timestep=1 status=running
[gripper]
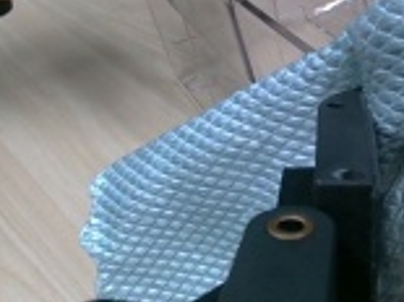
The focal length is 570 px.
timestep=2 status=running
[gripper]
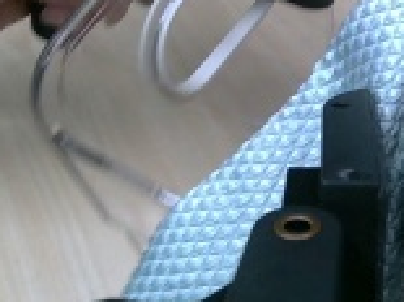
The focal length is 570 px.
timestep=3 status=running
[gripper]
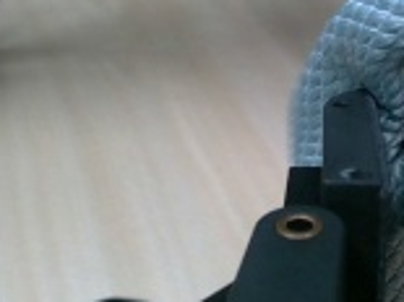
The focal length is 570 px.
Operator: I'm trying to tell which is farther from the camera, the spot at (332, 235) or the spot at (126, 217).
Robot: spot at (126, 217)
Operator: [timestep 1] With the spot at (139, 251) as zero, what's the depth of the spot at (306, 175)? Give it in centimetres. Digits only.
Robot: -5
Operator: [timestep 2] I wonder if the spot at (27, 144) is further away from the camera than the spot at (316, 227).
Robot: yes
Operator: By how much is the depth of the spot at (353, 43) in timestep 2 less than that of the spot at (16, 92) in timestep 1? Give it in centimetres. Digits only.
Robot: 30
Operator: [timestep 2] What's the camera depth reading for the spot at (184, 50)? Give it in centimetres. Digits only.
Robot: 34
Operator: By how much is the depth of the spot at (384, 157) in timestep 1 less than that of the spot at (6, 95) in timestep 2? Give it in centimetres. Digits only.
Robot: 25
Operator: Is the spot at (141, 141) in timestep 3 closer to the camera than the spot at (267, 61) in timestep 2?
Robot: yes
